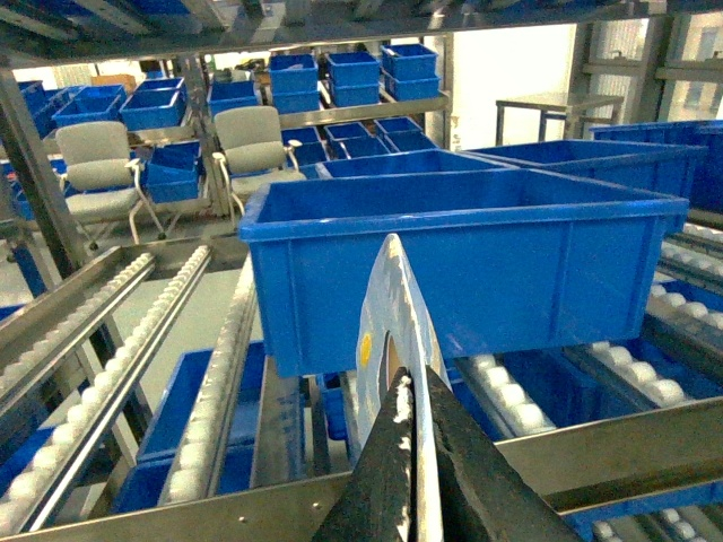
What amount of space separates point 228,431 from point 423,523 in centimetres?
46.3

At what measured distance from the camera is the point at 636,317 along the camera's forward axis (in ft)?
1.643

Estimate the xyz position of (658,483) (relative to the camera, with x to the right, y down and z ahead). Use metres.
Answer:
(0.236, 0.170, 0.374)

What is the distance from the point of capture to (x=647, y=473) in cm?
37.2

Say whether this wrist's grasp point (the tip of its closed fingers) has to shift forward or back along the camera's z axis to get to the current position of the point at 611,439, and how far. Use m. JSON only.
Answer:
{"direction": "forward", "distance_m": 0.271}

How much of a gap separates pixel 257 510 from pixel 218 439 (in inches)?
5.14

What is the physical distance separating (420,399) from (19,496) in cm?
46.1

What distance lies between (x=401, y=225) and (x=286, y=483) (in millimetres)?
238

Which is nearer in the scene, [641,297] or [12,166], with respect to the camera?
[641,297]

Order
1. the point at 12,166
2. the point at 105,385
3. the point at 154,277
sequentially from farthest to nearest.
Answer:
the point at 154,277, the point at 12,166, the point at 105,385

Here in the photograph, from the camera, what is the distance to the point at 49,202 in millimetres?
895

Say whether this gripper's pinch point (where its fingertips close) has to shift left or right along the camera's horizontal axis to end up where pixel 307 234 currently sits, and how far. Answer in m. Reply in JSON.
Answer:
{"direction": "left", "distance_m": 0.067}

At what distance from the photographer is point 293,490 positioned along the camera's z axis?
33.3 cm

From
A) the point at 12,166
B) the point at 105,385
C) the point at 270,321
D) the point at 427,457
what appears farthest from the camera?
the point at 12,166

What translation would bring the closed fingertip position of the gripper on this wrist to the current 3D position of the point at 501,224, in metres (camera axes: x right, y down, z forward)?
(0.113, -0.075, 0.333)

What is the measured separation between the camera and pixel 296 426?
48.4cm

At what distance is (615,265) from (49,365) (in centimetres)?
76.6

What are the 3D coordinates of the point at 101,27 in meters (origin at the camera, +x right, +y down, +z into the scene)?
(-0.495, -0.460, 0.827)

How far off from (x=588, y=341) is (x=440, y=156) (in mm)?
769

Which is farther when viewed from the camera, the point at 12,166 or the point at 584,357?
the point at 12,166

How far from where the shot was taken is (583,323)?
1.635 ft

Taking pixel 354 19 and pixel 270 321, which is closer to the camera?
pixel 270 321

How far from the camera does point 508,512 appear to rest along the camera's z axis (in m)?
0.061

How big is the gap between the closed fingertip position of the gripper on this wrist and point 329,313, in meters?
0.353

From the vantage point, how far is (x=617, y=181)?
37.99 inches

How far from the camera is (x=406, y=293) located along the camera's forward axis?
127 mm

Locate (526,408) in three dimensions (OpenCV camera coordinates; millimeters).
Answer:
(141, 119, 416)
